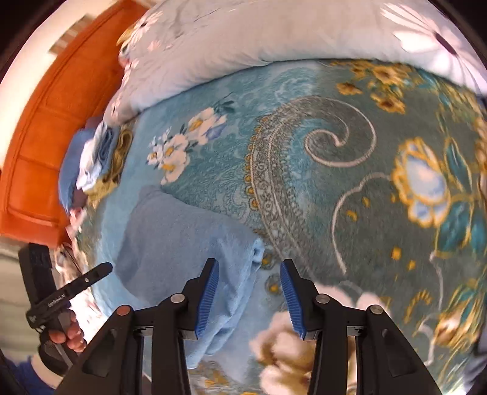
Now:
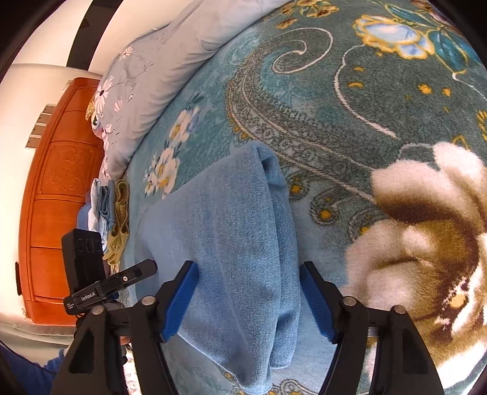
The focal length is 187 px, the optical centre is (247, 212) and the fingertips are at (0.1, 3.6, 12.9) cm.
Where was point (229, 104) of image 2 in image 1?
[253, 145]
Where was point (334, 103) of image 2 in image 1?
[326, 220]
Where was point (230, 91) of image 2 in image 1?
[259, 131]
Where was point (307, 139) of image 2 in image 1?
[291, 233]
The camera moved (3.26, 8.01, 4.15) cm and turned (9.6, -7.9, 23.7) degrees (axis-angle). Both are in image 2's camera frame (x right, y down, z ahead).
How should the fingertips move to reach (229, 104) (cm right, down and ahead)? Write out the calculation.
Match in image 1: (253, 145)
Lens distortion: too large to triangulate
Depth: about 19.6 cm
Right of the camera: about -2.1 cm
Down from the camera: about -13.0 cm
From the fingertips = (right, down, depth) - fingertips = (-2.1, -13.0, 19.6) - (0.1, 3.6, 12.9) = (-2.2, -16.6, 6.7) cm
Between the fingers? no
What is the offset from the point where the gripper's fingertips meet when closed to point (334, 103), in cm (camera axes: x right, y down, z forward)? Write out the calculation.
Match in image 1: (326, 220)
Lens distortion: too large to triangulate
Depth: about 11.3 cm
Right of the camera: about 6.6 cm
Down from the camera: about -8.4 cm
From the fingertips = (right, down, depth) - fingertips = (6.6, -8.4, 11.3) - (0.1, 3.6, 12.9) = (6.5, -12.0, -1.6) cm
Between the fingers? no
